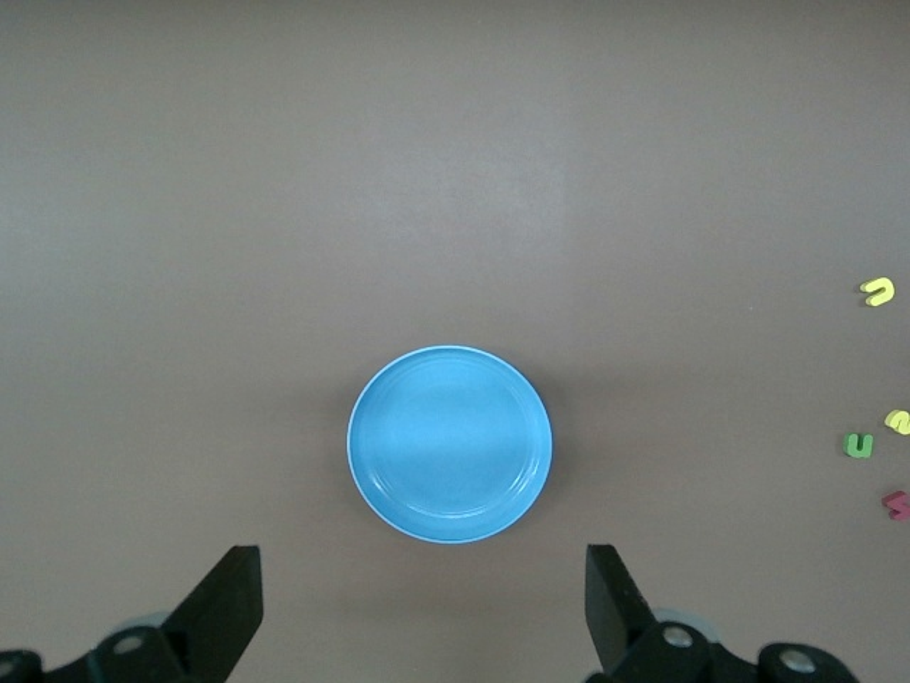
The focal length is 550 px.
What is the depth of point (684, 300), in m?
0.530
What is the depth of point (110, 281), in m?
0.543
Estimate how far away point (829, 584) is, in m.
0.564
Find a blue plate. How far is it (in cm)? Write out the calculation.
Pixel: (450, 440)
Opposite edges: (347, 444), (550, 444)
Size in pixels = 550 - 347 = 203 px
True size ≈ 19.6 cm
Distance = focal length * true size / size in pixels = 550 * 19.6 / 203 = 53.1 cm
